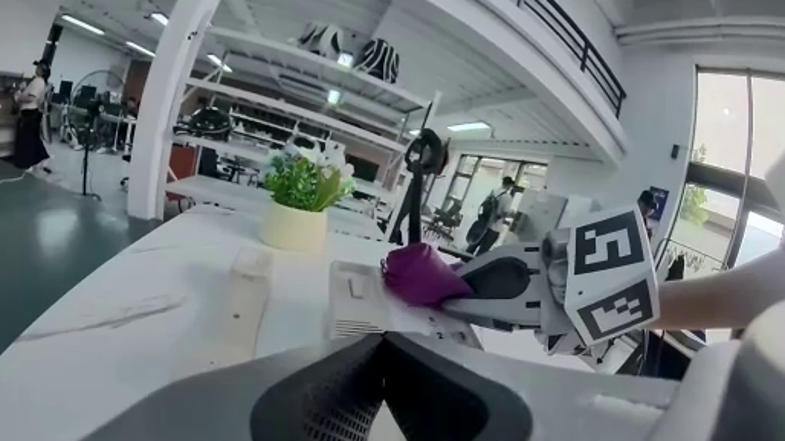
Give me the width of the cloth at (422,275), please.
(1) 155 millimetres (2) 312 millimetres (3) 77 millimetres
3
